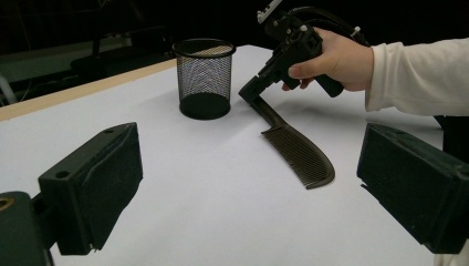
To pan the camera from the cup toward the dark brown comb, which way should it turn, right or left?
right
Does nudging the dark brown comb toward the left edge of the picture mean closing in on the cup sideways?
yes
